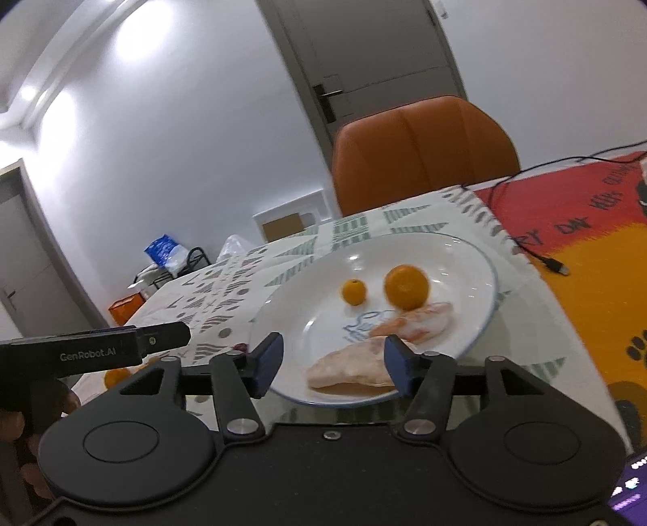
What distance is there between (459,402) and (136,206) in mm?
2331

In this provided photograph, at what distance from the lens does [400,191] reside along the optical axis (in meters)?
0.722

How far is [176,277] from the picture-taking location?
1.810m

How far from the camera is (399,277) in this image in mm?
243

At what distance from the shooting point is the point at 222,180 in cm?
173.2

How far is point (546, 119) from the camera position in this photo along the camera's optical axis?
2.543ft

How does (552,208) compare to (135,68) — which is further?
(135,68)

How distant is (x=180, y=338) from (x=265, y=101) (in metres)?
1.650

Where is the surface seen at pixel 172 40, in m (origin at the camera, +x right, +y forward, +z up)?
(-0.999, 1.281, 1.416)

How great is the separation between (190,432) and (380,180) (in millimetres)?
716

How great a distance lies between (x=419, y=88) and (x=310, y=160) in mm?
745

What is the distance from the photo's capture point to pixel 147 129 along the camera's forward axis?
1.575 metres

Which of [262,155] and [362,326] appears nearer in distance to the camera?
[362,326]

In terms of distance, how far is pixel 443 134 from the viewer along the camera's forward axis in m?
0.690

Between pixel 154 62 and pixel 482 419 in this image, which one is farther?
pixel 154 62

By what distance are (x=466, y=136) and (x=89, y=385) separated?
3.171 ft

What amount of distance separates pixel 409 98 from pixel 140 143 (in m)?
1.737

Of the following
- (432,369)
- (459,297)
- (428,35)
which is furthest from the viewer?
(428,35)

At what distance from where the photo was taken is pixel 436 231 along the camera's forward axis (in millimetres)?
367

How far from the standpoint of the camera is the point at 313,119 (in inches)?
60.28

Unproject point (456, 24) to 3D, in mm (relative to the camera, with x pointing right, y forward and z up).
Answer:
(602, 1017, 1183)

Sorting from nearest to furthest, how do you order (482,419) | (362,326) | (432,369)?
(482,419) < (432,369) < (362,326)

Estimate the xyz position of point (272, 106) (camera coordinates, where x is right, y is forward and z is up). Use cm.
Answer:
(-33.6, 150.7, 90.3)
